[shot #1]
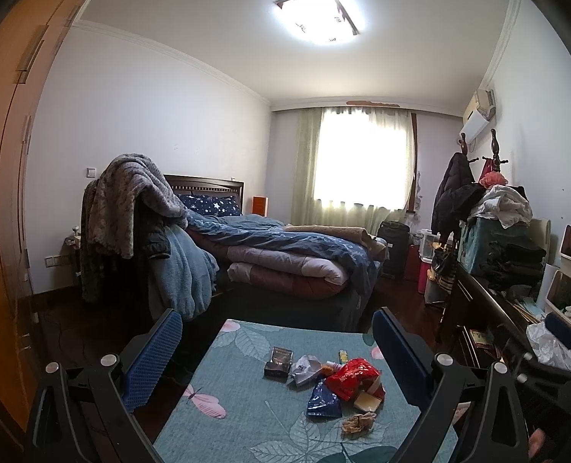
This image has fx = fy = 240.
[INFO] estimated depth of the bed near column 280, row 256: 1002 mm
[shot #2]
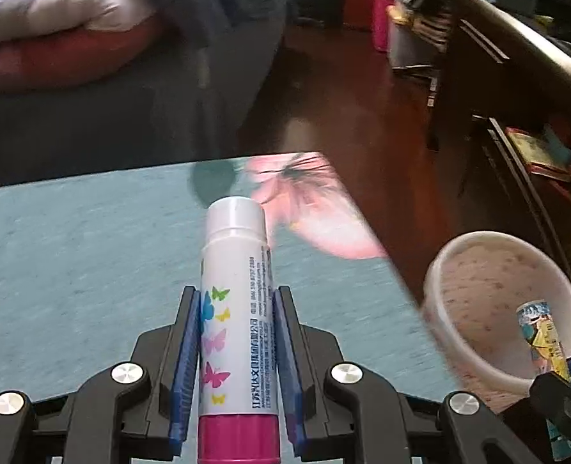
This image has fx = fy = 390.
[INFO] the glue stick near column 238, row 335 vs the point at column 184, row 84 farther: The point at column 184, row 84
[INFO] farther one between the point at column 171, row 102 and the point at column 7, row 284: The point at column 171, row 102
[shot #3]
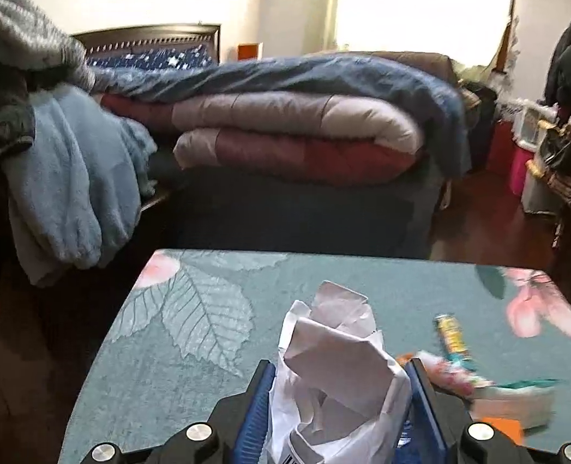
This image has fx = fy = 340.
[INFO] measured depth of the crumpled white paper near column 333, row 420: 95 mm
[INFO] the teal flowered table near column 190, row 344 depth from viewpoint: 299 mm
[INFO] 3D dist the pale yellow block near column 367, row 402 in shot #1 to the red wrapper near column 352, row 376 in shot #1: 74 mm
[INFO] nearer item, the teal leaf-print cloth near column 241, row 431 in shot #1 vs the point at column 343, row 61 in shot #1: The teal leaf-print cloth near column 241, row 431 in shot #1
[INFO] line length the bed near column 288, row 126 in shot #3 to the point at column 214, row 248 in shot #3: 359 mm
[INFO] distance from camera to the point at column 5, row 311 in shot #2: 235 mm
